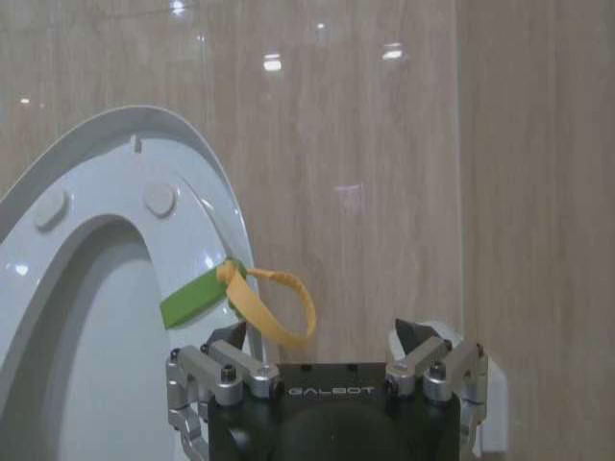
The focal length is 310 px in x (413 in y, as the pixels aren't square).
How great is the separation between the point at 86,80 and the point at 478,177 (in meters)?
0.755

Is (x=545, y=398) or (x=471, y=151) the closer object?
(x=545, y=398)

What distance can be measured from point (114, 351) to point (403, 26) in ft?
1.908

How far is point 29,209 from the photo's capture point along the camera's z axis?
34.9 centimetres

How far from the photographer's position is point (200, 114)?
1.970 feet

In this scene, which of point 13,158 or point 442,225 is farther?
point 13,158

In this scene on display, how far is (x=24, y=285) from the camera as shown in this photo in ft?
1.073

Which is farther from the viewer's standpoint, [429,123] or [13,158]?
[13,158]

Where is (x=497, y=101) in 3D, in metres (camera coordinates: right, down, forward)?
(0.270, -0.147, 0.445)

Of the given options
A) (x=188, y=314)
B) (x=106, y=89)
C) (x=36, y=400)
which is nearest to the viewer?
(x=188, y=314)

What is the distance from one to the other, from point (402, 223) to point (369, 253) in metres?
0.070

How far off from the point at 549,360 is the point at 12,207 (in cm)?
63.8

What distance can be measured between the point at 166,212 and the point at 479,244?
0.465 metres

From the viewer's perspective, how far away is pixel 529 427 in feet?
1.264

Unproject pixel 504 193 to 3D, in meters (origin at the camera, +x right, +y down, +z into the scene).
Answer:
(0.272, -0.045, 0.431)

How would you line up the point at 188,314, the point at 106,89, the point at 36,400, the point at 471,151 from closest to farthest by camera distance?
the point at 188,314 < the point at 36,400 < the point at 471,151 < the point at 106,89

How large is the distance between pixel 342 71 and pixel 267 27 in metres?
0.157

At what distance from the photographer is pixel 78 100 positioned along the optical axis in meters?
0.622

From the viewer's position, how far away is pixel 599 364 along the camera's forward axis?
282 mm

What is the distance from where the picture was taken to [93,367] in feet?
1.138

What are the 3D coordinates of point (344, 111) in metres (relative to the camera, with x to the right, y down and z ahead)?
(0.061, -0.171, 0.566)

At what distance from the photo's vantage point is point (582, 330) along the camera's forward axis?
0.981ft

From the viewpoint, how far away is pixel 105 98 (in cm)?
61.8
